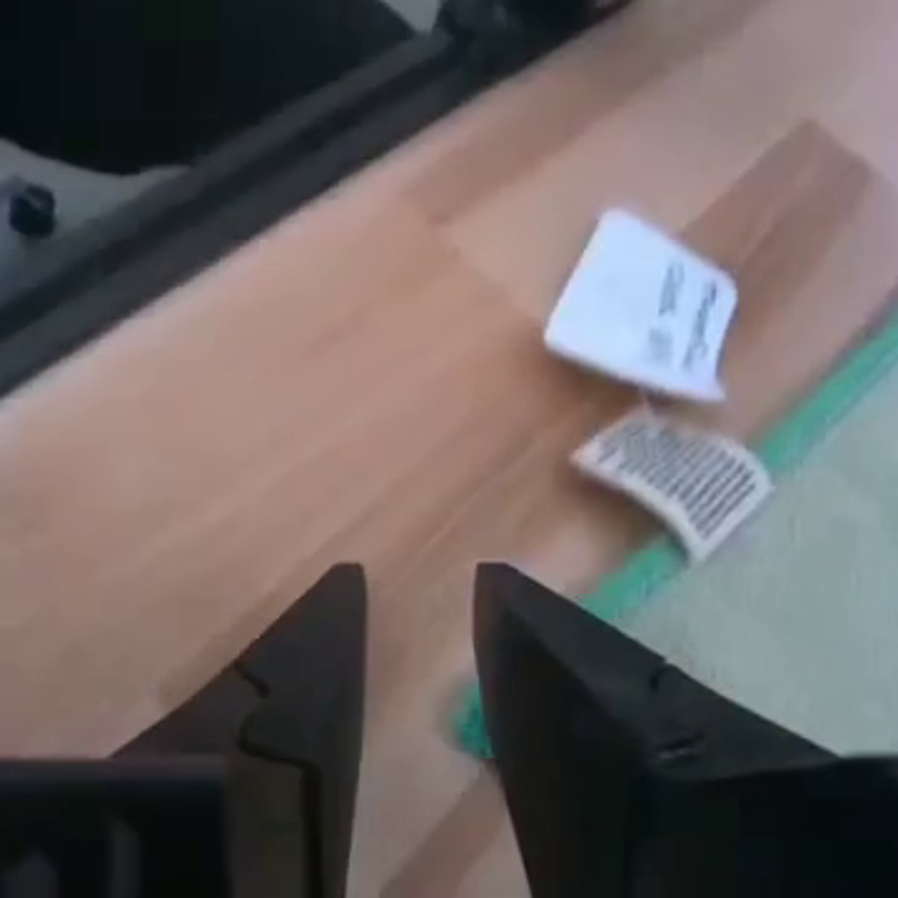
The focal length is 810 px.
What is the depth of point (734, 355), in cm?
16.9
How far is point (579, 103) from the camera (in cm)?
18.9
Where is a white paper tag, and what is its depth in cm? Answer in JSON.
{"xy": [697, 477], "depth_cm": 15.3}
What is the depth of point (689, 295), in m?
0.172
